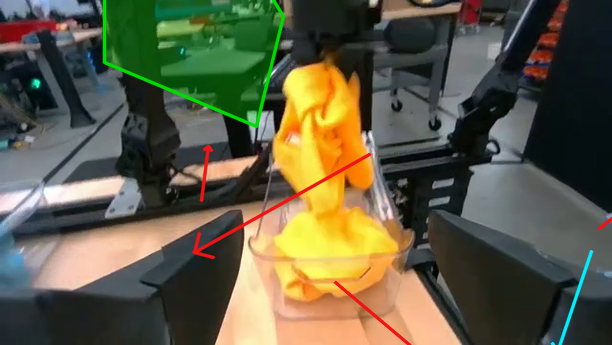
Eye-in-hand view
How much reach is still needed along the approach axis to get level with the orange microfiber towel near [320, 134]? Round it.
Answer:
20 cm along the approach axis.
